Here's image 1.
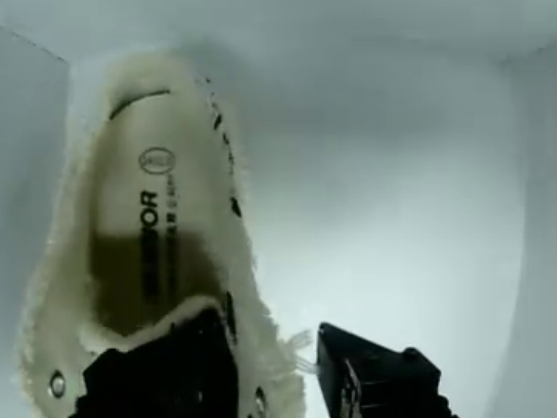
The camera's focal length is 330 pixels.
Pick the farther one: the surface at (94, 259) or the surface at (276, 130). surface at (276, 130)
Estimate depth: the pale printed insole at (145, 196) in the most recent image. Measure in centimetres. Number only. 11.7
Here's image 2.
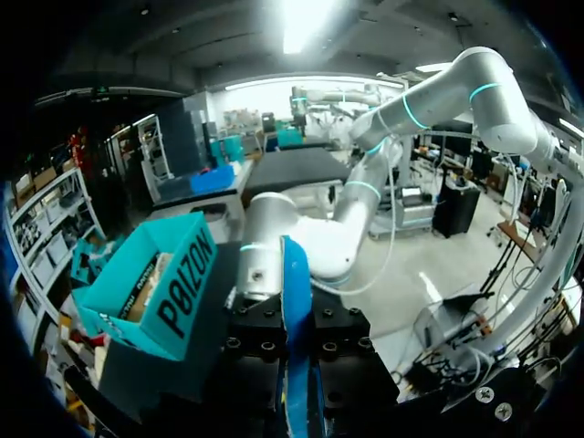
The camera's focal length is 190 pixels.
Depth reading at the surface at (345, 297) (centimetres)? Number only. 123.1
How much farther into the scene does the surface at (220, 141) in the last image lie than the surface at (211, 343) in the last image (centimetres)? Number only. 129.3
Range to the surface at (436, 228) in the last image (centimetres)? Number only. 170.2
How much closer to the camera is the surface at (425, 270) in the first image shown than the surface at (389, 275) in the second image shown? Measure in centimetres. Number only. 115.5
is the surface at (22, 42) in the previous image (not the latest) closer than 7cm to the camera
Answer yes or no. No
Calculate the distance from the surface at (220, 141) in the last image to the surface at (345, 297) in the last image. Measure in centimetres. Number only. 172.3
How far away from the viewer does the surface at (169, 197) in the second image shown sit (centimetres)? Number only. 134.2
